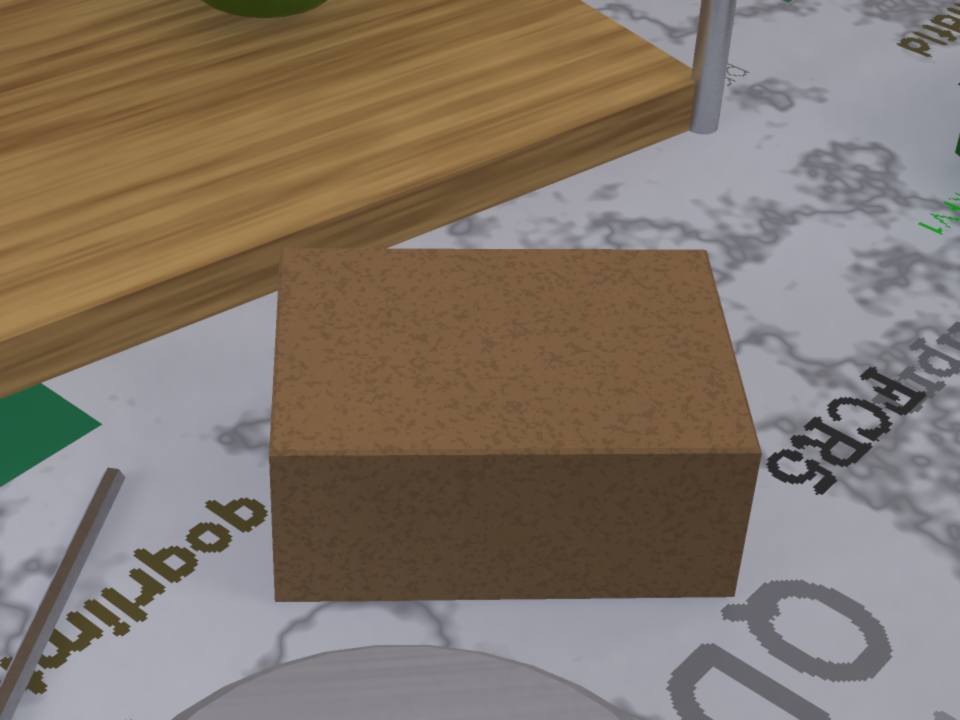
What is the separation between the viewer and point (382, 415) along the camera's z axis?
13.70 inches

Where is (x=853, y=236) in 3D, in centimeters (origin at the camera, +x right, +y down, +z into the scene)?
(10.1, -3.3, 47.9)

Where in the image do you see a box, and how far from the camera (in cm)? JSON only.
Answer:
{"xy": [506, 426], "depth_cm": 34.7}

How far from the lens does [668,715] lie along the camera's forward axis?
346 millimetres

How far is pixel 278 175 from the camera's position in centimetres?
46.1

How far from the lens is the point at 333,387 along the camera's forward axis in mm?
354

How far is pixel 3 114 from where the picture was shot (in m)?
0.48

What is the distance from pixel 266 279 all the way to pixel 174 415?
0.167 feet

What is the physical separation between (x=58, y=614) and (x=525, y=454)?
100mm

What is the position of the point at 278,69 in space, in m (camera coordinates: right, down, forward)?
(-0.057, -0.083, 0.504)

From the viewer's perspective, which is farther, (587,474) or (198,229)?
(198,229)

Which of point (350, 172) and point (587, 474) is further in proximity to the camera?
point (350, 172)

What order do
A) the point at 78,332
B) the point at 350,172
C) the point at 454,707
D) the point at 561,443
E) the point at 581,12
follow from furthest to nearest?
the point at 581,12 → the point at 350,172 → the point at 78,332 → the point at 561,443 → the point at 454,707

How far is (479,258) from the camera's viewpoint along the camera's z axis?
1.283 feet

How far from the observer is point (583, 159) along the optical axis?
19.52 inches

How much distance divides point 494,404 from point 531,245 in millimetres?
124

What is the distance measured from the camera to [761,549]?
1.257ft

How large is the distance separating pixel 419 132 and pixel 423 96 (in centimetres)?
1.9
